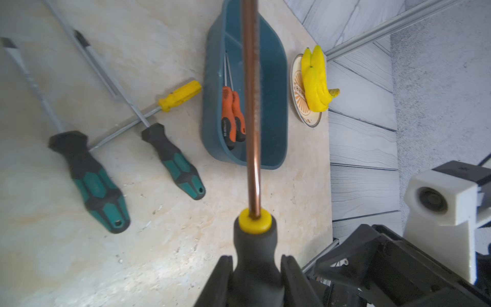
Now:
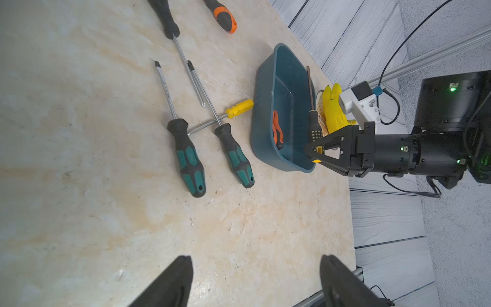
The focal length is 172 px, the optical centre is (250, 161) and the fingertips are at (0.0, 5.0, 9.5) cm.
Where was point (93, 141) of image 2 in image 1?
out of view
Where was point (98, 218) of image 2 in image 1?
out of view
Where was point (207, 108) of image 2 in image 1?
[125, 103]
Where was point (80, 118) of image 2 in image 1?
out of view
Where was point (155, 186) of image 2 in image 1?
[46, 231]
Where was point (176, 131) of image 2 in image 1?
[65, 151]
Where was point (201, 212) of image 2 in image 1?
[133, 242]
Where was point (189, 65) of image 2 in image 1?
[78, 38]
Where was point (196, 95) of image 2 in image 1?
[103, 85]
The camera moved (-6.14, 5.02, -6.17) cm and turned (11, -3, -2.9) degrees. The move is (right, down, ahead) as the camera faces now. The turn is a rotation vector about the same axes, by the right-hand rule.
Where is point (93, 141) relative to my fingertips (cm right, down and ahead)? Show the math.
Same point in image 1: out of view, so can't triangulate
Depth ≈ 17.8 cm
Right of the camera = (x - centre x) * depth / focal length = (93 - 250) * 17.8 / 172 = -16.2 cm
Down from the camera = (y - centre y) * depth / focal length = (141 - 161) * 17.8 / 172 = -2.1 cm
Offset = (right, down, depth) - fingertips = (-16.2, -2.1, 17.8) - (0.0, 5.0, 9.5) = (-16.2, -7.1, 8.3) cm
Between the fingers? no
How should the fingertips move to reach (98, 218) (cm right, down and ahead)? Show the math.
Same point in image 1: out of view, so can't triangulate
Depth ≈ 17.2 cm
Right of the camera ≈ -15.3 cm
Down from the camera ≈ 5.3 cm
Offset = (right, down, depth) - fingertips = (-15.3, 5.3, 17.2) - (0.0, 5.0, 9.5) = (-15.3, 0.3, 7.7) cm
Between the fingers? no
